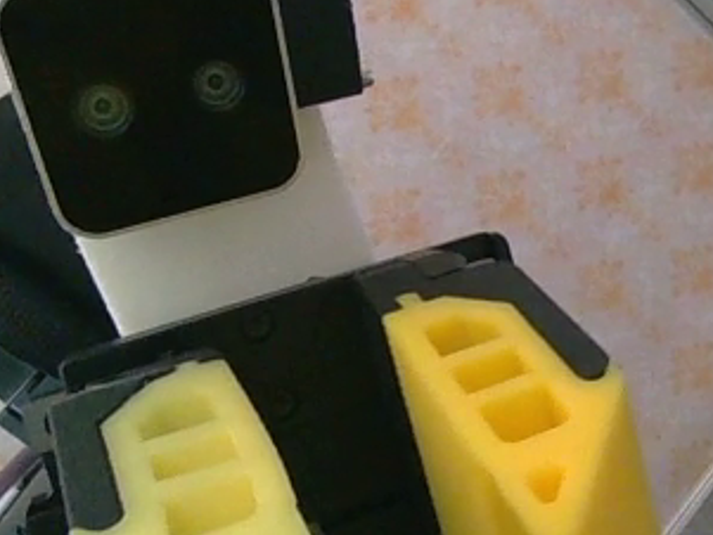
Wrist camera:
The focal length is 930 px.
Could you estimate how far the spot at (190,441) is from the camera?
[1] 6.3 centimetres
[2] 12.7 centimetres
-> [2] 12.7 centimetres
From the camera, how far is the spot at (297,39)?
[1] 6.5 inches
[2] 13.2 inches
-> [1] 6.5 inches
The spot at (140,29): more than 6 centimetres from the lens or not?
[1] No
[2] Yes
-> [2] Yes
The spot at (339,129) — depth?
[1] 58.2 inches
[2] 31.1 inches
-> [2] 31.1 inches
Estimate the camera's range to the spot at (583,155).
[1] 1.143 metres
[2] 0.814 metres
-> [2] 0.814 metres
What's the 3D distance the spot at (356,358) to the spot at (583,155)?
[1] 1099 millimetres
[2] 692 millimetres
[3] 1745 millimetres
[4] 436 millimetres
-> [2] 692 millimetres
